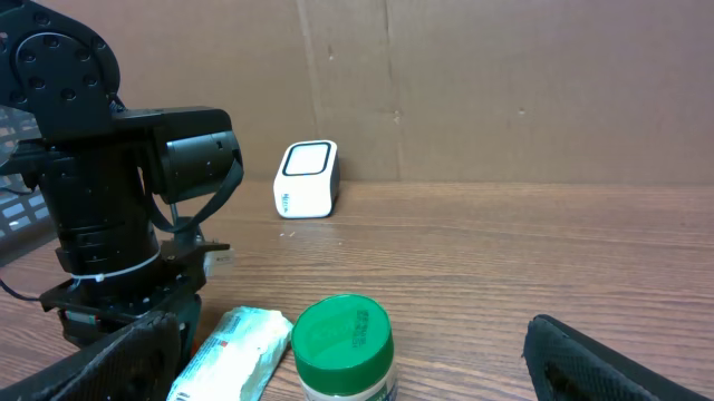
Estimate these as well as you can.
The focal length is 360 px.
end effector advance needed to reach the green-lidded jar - 96 millimeters
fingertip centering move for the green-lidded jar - 7 millimeters to the left, 104 millimeters down
